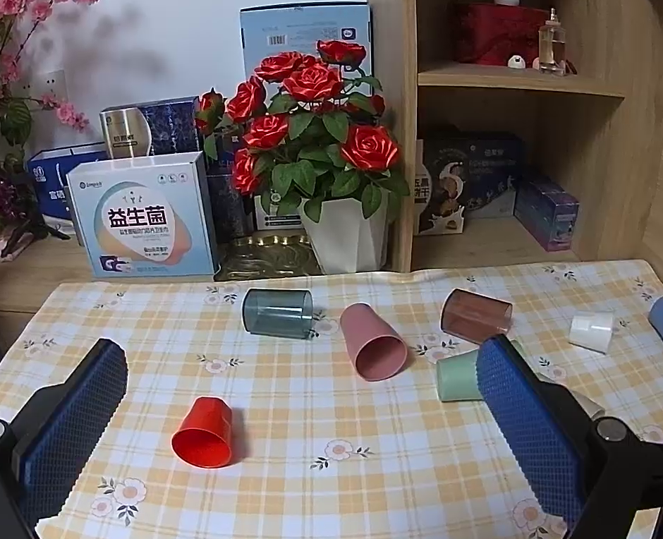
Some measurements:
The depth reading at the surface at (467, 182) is 90 centimetres.
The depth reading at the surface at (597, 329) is 55 centimetres.
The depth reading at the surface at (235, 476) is 43 centimetres.
